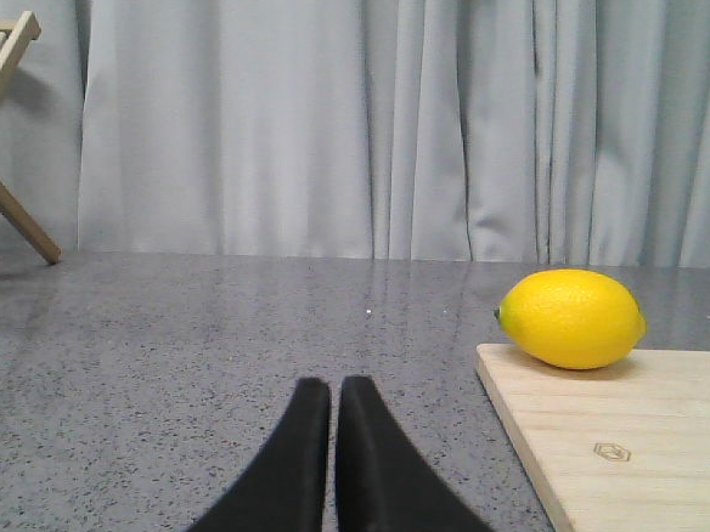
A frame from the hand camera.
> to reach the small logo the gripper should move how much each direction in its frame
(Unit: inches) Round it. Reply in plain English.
I'd say 5in to the right, 5in down and 6in forward.
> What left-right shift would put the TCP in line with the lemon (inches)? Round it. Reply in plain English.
6in to the right, more or less.
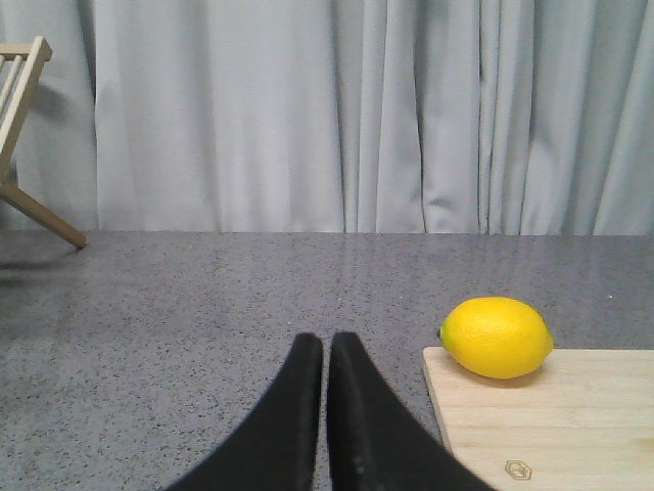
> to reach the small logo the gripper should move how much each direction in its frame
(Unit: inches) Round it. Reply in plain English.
I'd say 5in to the right, 8in down and 6in forward.
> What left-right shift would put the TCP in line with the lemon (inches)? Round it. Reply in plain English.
5in to the right, more or less.
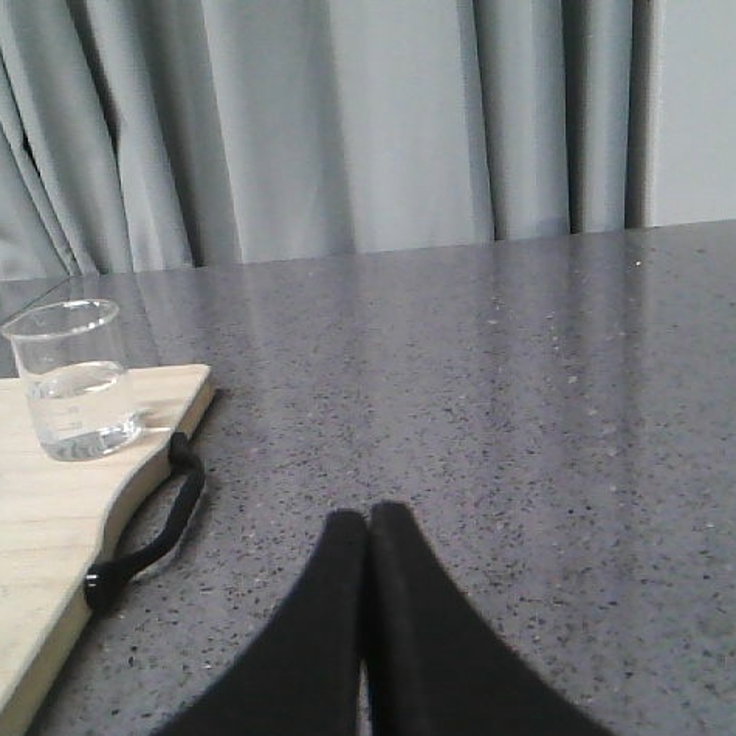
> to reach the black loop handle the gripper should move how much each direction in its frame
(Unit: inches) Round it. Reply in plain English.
I'd say 4in to the left, 4in down and 5in forward.
